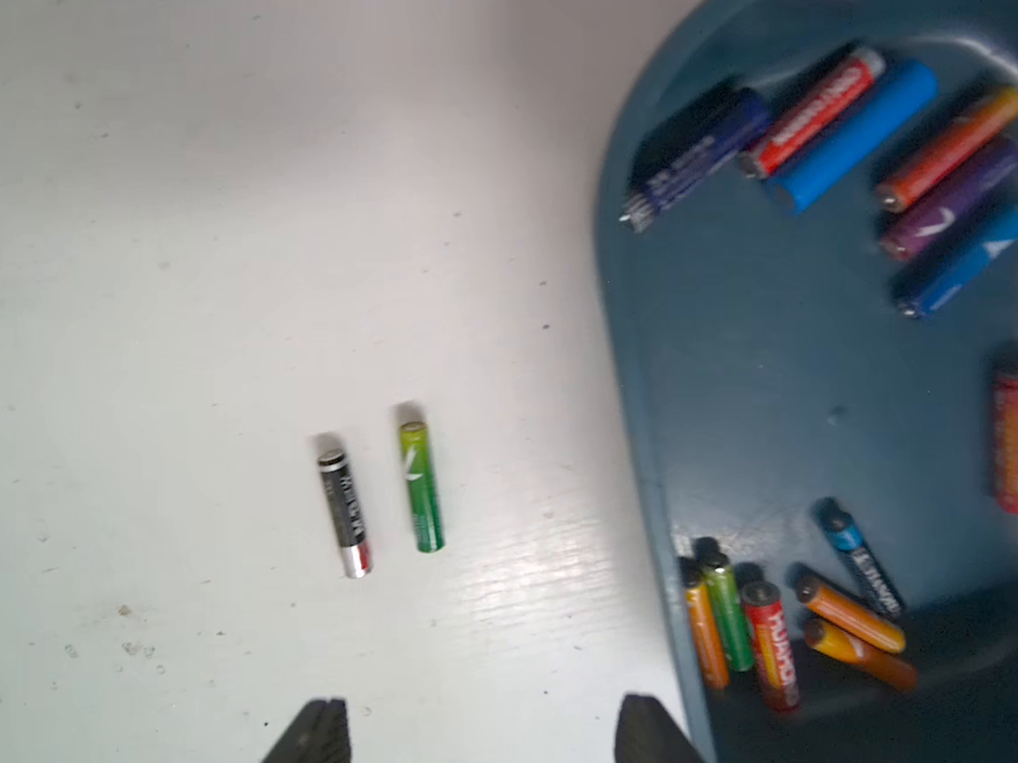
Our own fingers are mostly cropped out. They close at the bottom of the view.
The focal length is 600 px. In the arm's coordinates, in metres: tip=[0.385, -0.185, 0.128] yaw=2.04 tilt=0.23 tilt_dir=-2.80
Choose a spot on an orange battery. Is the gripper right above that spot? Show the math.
Orange battery: at (996, 111)
Where the gripper would land: (481, 459)
Gap right in the image ≈ 0.151 m
Gap up in the image ≈ 0.104 m
Image right, in the arm's axes = (cos(yaw), sin(yaw)) = (cos(2.04), sin(2.04)) = (-0.452, 0.892)
Image up, in the arm's axes = (-sin(yaw), cos(yaw)) = (-0.892, -0.452)
Move = gap right × image right + gap up × image up = 0.151 × (-0.452, 0.892) + 0.104 × (-0.892, -0.452) = (-0.161, 0.088) m
Target = tip + move = (0.385, -0.185) + (-0.161, 0.088) = (0.224, -0.097) m
Length of the move = √((-0.161)² + 0.088²) = 0.183 m
Lined up (within 0.02 m)? 0.183 ≥ 0.02, so no
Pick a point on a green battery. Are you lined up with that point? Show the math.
Green battery: at (412, 435)
Where the gripper would land: (481, 459)
Gap right in the image ≈ -0.023 m
Gap up in the image ≈ 0.012 m
Image right, in the arm's axes = (cos(yaw), sin(yaw)) = (cos(2.04), sin(2.04)) = (-0.452, 0.892)
Image up, in the arm's axes = (-sin(yaw), cos(yaw)) = (-0.892, -0.452)
Move = gap right × image right + gap up × image up = -0.023 × (-0.452, 0.892) + 0.012 × (-0.892, -0.452) = (0.000, -0.026) m
Target = tip + move = (0.385, -0.185) + (0.000, -0.026) = (0.385, -0.211) m
Length of the move = √(0.000² + (-0.026)²) = 0.026 m
Lined up (within 0.02 m)? 0.026 ≥ 0.02, so no
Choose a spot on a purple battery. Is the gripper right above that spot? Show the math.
Purple battery: at (949, 203)
Where the gripper would land: (481, 459)
Gap right in the image ≈ 0.142 m
Gap up in the image ≈ 0.081 m
Image right, in the arm's axes = (cos(yaw), sin(yaw)) = (cos(2.04), sin(2.04)) = (-0.452, 0.892)
Image up, in the arm's axes = (-sin(yaw), cos(yaw)) = (-0.892, -0.452)
Move = gap right × image right + gap up × image up = 0.142 × (-0.452, 0.892) + 0.081 × (-0.892, -0.452) = (-0.136, 0.090) m
Target = tip + move = (0.385, -0.185) + (-0.136, 0.090) = (0.249, -0.095) m
Length of the move = √((-0.136)² + 0.090²) = 0.163 m
Lined up (within 0.02 m)? 0.163 ≥ 0.02, so no
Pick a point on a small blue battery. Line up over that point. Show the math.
Small blue battery: at (907, 88)
Where the gripper would land: (481, 459)
Gap right in the image ≈ 0.123 m
Gap up in the image ≈ 0.109 m
Image right, in the arm's axes = (cos(yaw), sin(yaw)) = (cos(2.04), sin(2.04)) = (-0.452, 0.892)
Image up, in the arm's axes = (-sin(yaw), cos(yaw)) = (-0.892, -0.452)
Move = gap right × image right + gap up × image up = 0.123 × (-0.452, 0.892) + 0.109 × (-0.892, -0.452) = (-0.153, 0.060) m
Target = tip + move = (0.385, -0.185) + (-0.153, 0.060) = (0.232, -0.125) m
Length of the move = √((-0.153)² + 0.060²) = 0.164 m
Lined up before moving (within 0.02 m)? 0.164 ≥ 0.02, so no
